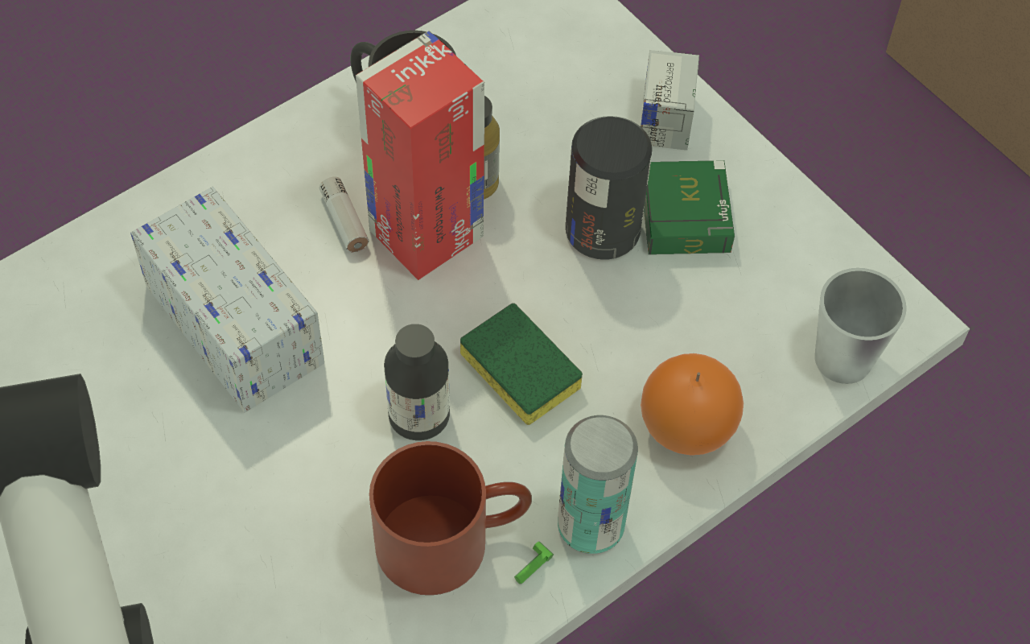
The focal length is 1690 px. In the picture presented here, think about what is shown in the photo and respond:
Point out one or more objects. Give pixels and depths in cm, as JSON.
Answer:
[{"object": "battery", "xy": [344, 214], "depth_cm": 146.0}, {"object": "box", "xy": [422, 153], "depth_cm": 131.2}]

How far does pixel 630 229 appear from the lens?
1.436 metres

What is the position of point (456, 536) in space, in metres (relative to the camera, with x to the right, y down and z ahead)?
(-0.042, 0.155, 1.225)

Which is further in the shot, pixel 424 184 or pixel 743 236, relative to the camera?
pixel 743 236

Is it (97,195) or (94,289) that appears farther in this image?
(97,195)

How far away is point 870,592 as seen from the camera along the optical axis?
2.294 meters

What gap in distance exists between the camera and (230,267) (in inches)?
53.44

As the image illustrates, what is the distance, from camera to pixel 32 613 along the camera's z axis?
0.996 m

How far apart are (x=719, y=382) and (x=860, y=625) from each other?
1060mm

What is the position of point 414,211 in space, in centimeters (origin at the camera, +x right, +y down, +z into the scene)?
(-8.2, -8.9, 136.6)

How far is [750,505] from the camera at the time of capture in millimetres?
2361

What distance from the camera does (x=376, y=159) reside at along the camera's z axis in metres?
1.368

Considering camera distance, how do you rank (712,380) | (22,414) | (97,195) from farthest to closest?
(97,195), (712,380), (22,414)

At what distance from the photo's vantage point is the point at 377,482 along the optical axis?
1.259 meters

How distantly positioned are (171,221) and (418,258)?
20.6cm

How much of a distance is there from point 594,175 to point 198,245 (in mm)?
325

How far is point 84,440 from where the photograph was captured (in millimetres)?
997

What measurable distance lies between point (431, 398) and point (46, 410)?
0.385m
